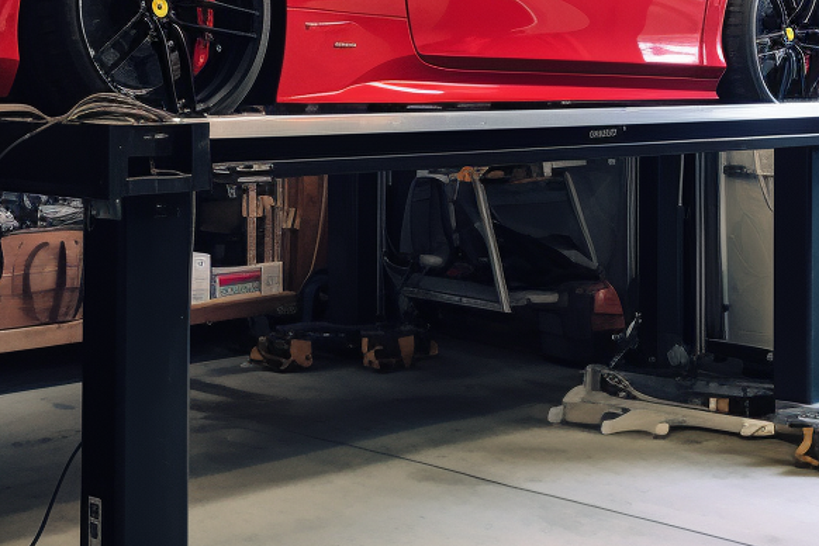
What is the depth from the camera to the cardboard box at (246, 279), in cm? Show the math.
Edge pixels: (210, 282), (282, 277)
Actual span parallel to the image plane ≈ 37.2 cm
Span in pixels = √((282 − 210)² + (282 − 277)²) = 72 px
Focal length ≈ 1370 px
Distance = focal length × actual span / span in pixels = 1370 × 37.2 / 72 = 707.8 cm
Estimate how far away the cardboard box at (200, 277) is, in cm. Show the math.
Edge pixels: (200, 252), (200, 303)
Actual span parallel to the image plane ≈ 25.4 cm
Span in pixels = 303 − 252 = 51 px
Distance = focal length × actual span / span in pixels = 1370 × 25.4 / 51 = 682.3 cm
